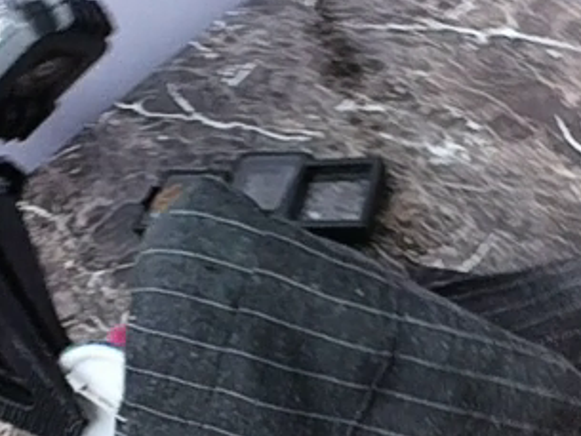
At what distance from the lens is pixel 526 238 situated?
412 millimetres

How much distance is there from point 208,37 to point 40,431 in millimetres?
637

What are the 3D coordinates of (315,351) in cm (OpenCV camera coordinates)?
(0.7, 4.0, 19.2)

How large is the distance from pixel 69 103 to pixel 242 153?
0.890 ft

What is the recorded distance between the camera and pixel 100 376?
0.618 feet

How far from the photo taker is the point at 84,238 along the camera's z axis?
0.581 m

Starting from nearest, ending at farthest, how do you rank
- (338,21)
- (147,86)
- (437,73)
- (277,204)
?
(277,204), (437,73), (338,21), (147,86)

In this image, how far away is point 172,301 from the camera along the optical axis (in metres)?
0.189

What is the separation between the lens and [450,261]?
1.390ft

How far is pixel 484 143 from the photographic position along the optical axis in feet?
1.585

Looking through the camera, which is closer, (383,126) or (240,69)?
(383,126)

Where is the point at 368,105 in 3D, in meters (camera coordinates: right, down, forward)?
(0.068, -0.098, 0.562)

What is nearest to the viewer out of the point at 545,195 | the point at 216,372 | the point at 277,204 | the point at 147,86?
the point at 216,372

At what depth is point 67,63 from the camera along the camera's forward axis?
0.593 feet

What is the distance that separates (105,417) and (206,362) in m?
0.038

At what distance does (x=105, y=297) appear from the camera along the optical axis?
1.702 feet

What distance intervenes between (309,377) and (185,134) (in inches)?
18.70

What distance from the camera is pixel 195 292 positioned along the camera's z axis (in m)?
0.190

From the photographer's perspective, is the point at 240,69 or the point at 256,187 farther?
the point at 240,69

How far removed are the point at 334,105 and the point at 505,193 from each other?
0.194m

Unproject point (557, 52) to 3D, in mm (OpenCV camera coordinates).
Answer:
(231, -142, 521)

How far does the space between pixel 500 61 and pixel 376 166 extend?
16.6 centimetres

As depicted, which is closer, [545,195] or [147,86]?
[545,195]
